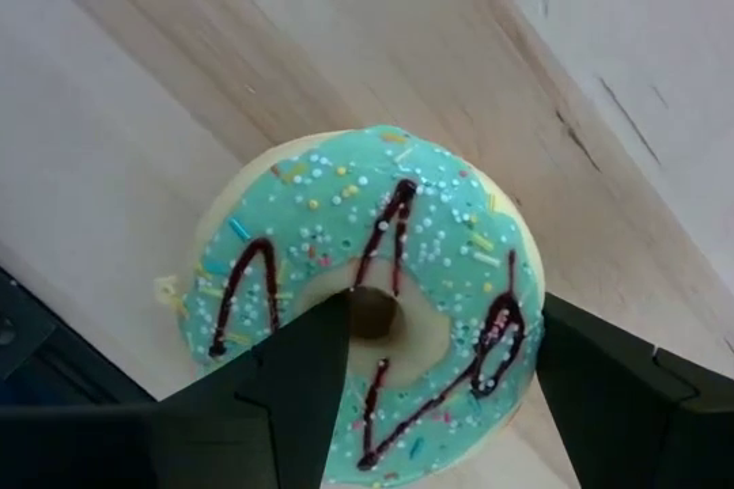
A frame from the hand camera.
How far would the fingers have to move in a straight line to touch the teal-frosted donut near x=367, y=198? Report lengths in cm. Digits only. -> 4.2
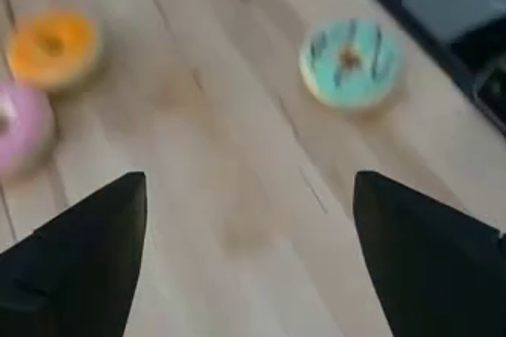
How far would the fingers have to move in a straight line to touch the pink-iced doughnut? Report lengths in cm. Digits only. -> 33.4
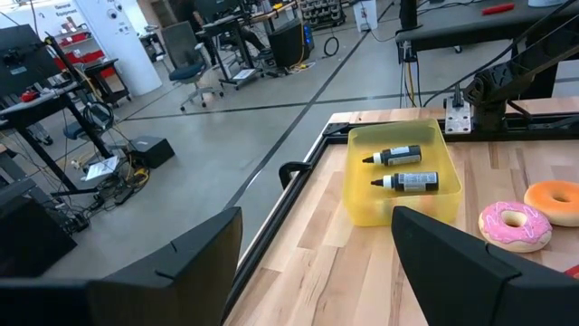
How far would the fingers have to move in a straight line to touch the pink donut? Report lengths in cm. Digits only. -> 43.0
